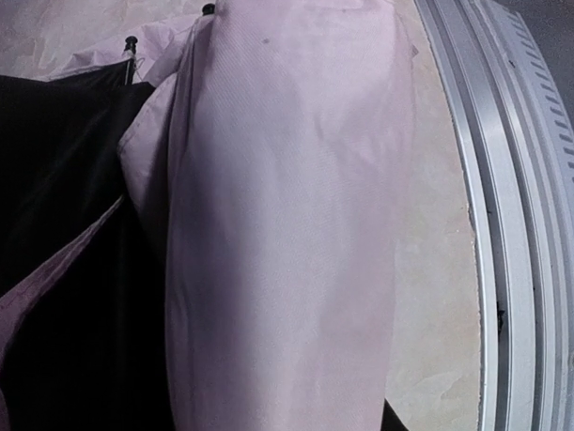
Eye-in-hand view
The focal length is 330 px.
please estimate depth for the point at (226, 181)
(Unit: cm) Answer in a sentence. Seen from the camera, the point at (226, 181) lies at a depth of 6.5cm.
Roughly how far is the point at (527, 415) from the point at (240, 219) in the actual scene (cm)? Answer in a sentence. The distance from the point at (527, 415) to the point at (240, 219) is 17.1cm.
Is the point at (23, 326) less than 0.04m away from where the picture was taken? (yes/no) no
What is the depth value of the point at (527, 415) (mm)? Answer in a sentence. The range from the camera to the point at (527, 415) is 114mm.
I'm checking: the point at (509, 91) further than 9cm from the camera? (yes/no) yes
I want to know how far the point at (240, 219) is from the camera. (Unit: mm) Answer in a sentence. The camera sees the point at (240, 219) at a depth of 63mm.
